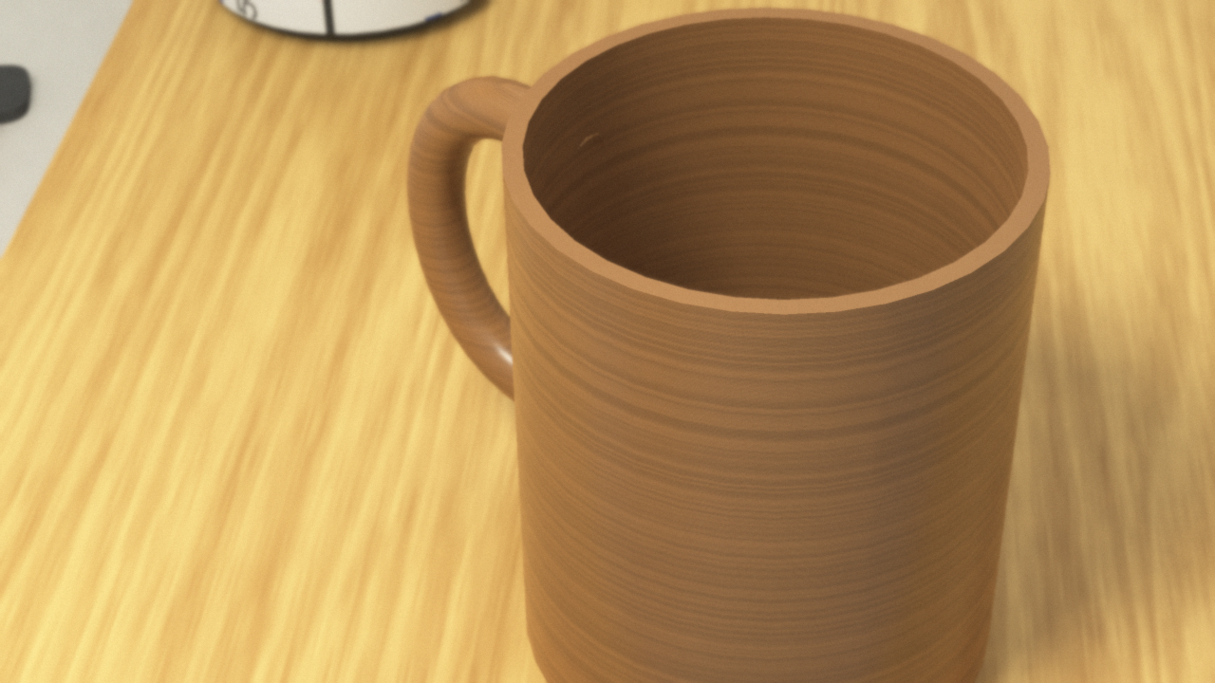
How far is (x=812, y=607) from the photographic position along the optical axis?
12.40 inches

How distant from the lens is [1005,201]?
325mm

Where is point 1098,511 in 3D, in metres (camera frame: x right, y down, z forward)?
(0.085, 0.029, 0.384)

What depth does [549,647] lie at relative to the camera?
34.8 centimetres

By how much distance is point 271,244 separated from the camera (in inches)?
17.67

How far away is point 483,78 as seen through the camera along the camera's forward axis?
34.9cm

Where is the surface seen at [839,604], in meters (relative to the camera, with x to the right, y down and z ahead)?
(0.033, 0.037, 0.316)

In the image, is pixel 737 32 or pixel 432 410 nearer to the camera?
pixel 737 32

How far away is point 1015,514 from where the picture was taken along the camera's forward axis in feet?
1.260

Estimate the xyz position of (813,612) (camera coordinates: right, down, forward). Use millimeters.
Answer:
(29, 38, 316)

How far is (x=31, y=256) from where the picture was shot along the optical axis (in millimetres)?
447

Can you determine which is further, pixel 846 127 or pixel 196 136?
pixel 196 136

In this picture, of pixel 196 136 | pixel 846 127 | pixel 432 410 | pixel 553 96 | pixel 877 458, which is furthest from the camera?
pixel 196 136

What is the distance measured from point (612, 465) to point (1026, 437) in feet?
0.387

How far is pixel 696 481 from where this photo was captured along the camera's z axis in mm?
302

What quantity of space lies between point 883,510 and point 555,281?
55 millimetres

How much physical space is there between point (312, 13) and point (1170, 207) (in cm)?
19.1

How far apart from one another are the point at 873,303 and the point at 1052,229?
0.176m

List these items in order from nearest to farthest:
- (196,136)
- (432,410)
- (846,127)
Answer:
(846,127), (432,410), (196,136)

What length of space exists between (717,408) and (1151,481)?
0.127 metres

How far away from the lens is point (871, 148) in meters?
0.348

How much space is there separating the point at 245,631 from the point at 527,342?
85 mm
